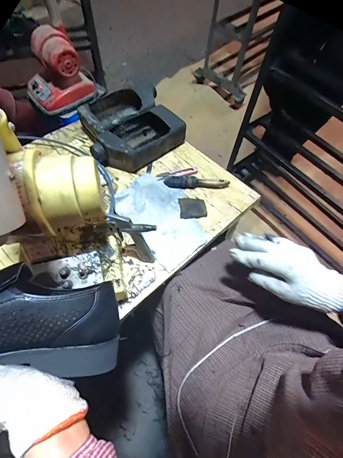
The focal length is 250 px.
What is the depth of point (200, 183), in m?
0.578
